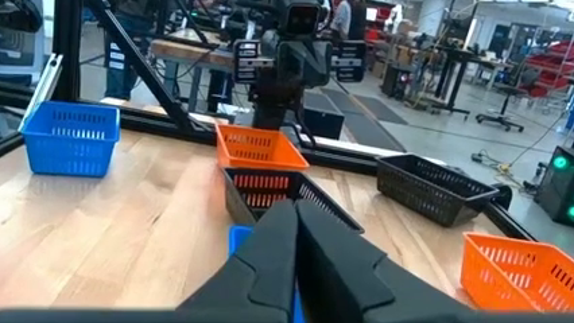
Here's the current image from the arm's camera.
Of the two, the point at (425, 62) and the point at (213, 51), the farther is the point at (425, 62).
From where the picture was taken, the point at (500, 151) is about 4.47 metres away.
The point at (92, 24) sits 0.74 metres from the camera.
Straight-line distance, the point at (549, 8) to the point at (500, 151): 1.81 metres.
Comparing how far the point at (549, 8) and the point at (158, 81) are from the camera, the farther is the point at (549, 8).
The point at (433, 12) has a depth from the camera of 5.17 metres.
